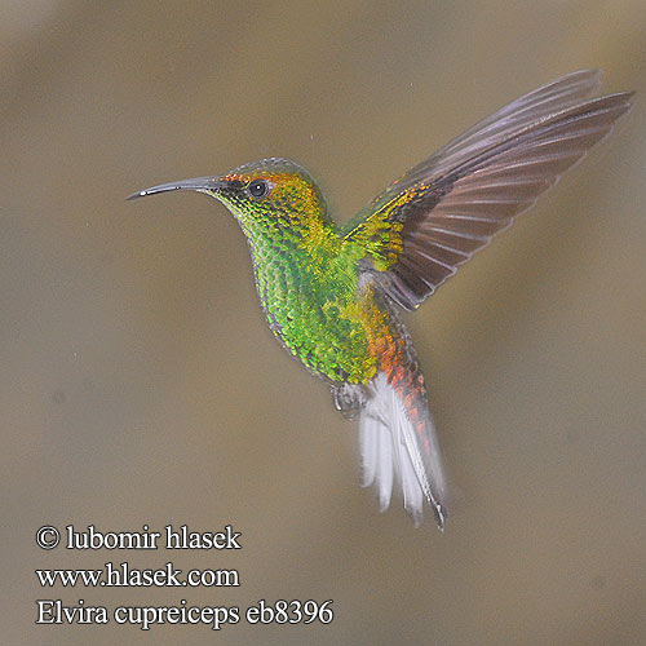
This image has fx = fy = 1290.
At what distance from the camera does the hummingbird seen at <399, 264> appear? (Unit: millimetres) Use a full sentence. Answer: The estimated depth of the hummingbird seen at <399, 264> from the camera is 192 millimetres.
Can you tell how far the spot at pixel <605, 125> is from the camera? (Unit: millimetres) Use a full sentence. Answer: The spot at pixel <605, 125> lies at roughly 173 millimetres from the camera.
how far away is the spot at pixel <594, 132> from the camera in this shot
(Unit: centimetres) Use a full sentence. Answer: The depth of the spot at pixel <594, 132> is 17 centimetres.
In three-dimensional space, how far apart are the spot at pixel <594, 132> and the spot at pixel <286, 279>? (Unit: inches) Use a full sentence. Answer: The spot at pixel <594, 132> and the spot at pixel <286, 279> are 2 inches apart.
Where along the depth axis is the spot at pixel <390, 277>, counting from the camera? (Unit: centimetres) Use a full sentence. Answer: The spot at pixel <390, 277> has a depth from the camera of 19 centimetres.
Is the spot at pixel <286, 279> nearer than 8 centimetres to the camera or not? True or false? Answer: false
